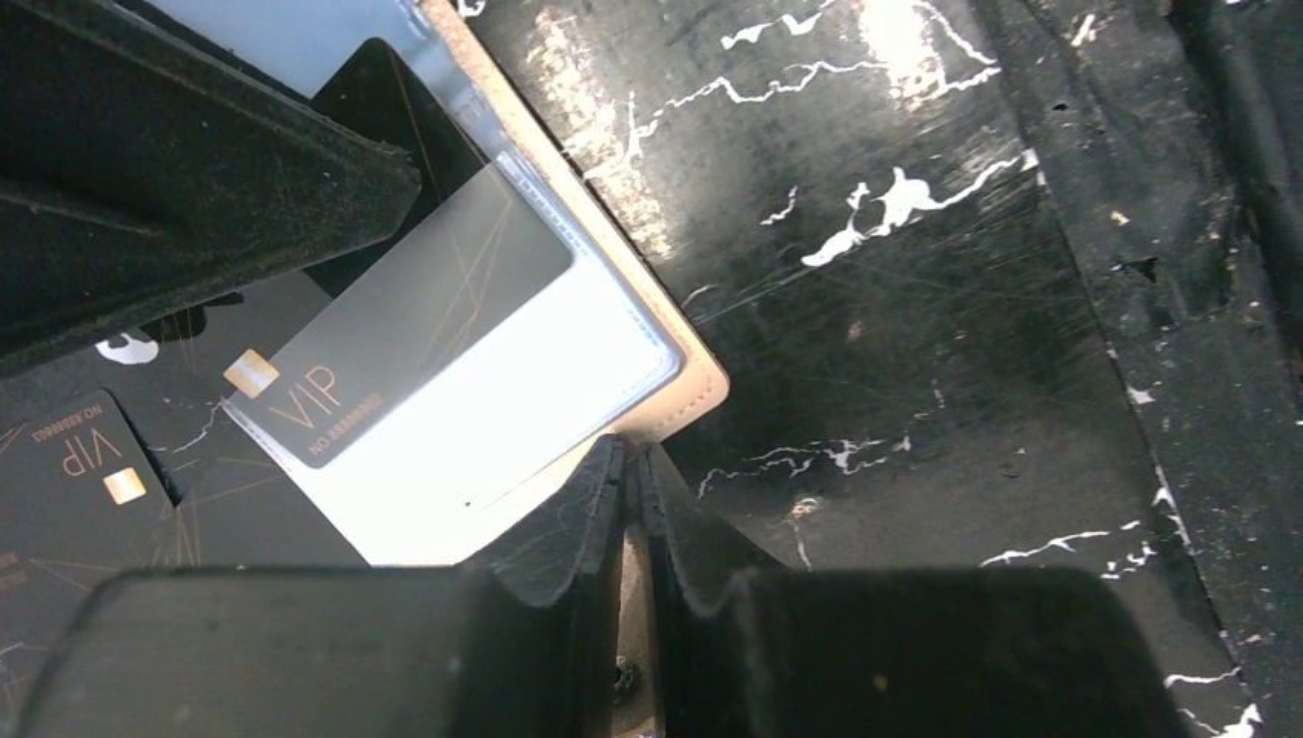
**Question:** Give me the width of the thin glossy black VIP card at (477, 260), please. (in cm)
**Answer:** Approx. 2.7cm

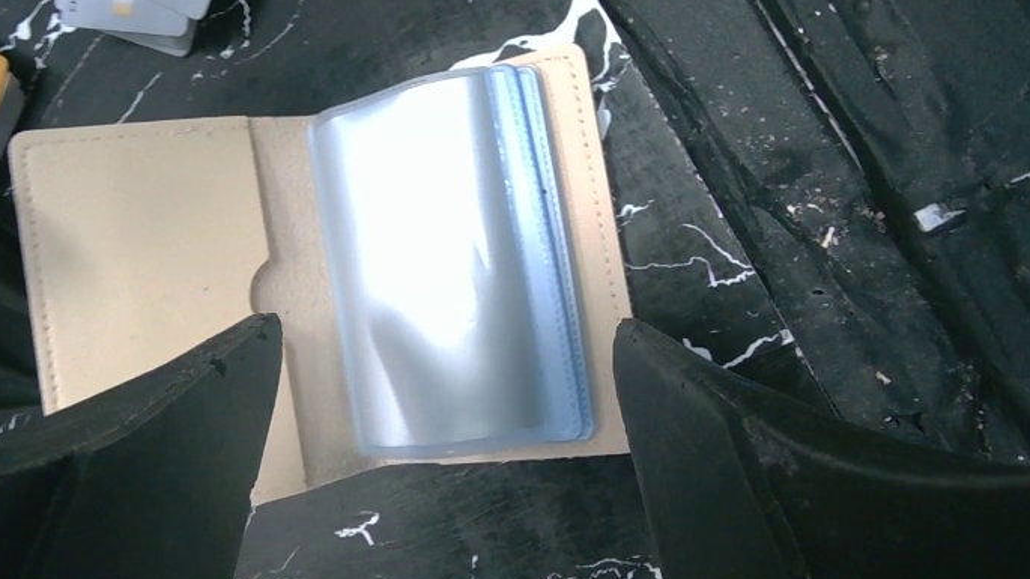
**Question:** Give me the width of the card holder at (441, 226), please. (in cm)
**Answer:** Approx. 6.4cm

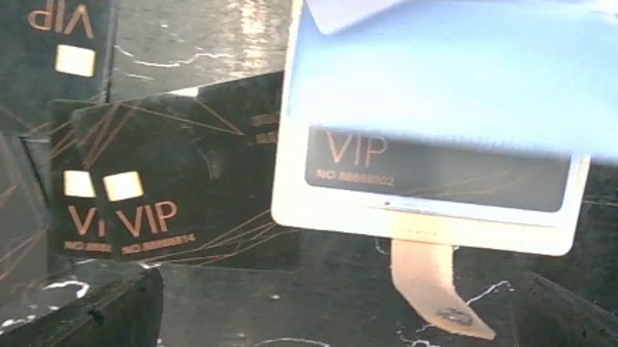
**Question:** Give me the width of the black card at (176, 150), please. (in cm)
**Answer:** Approx. 6.0cm

